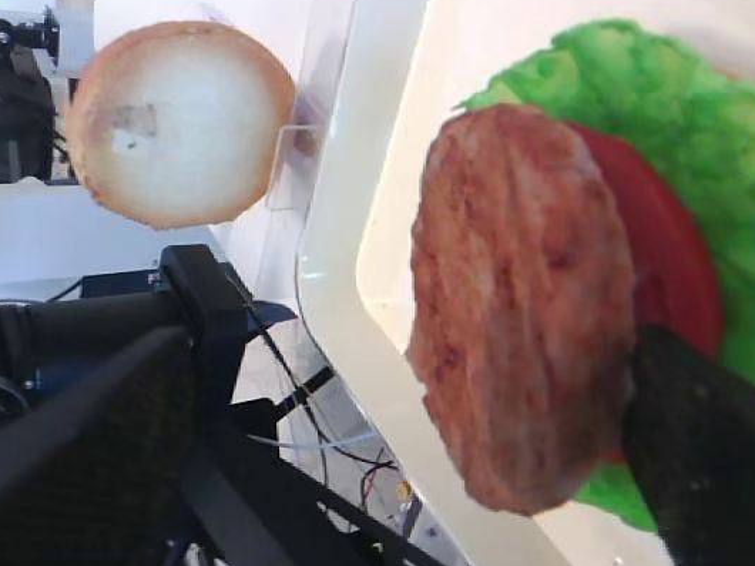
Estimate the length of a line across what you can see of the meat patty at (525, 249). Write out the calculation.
Physical size ~ 7.6 cm
Endpoints: (513, 510), (532, 107)
Size in the image = sqrt((532 - 513)**2 + (510 - 107)**2) = 403 px
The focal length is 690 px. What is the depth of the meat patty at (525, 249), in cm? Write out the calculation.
Depth = focal length * physical size / size in the image = 690 * 7.6 / 403 = 13.0 cm
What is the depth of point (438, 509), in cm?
23.0
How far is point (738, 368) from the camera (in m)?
0.144
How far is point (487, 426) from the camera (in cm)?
12.7
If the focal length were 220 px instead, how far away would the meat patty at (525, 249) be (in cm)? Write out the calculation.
Depth = focal length * physical size / size in the image = 220 * 7.6 / 403 = 4.1 cm
